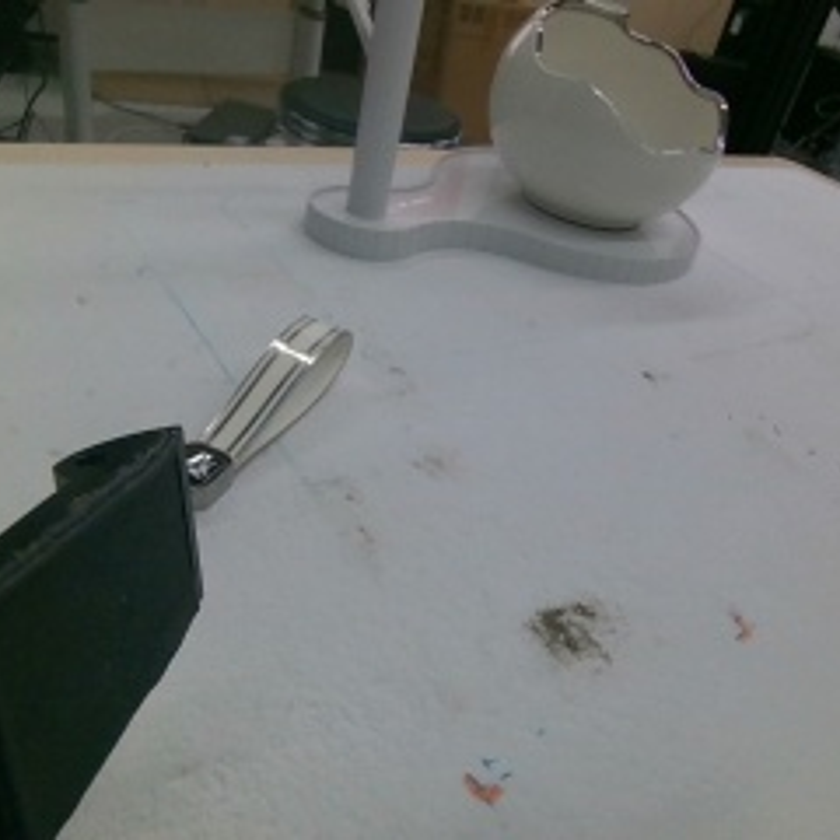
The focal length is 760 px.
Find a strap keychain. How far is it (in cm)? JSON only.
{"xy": [292, 376], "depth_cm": 24.6}
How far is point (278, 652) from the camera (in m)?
0.18
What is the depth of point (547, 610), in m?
0.21
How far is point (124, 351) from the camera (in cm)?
26.5
